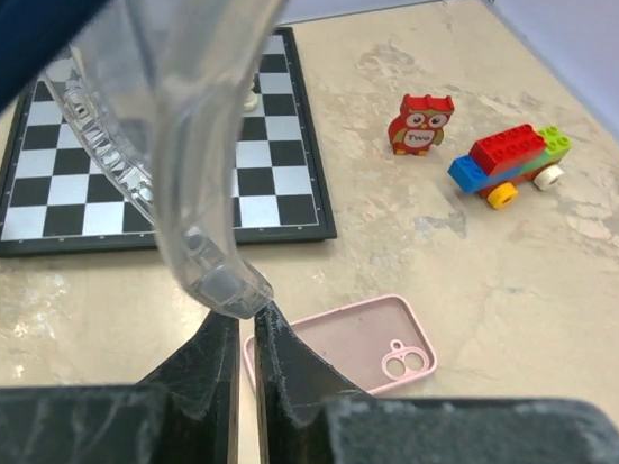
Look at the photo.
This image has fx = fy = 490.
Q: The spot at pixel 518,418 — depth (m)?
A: It's about 0.035 m away.
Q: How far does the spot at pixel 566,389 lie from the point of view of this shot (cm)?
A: I'd estimate 42.5 cm.
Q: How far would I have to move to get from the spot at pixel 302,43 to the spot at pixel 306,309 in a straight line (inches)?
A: 14.8 in
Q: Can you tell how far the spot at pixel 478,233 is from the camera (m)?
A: The camera is 0.504 m from the spot at pixel 478,233.
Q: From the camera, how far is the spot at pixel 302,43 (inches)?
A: Close to 25.2 in.
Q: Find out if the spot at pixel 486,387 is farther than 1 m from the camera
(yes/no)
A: No
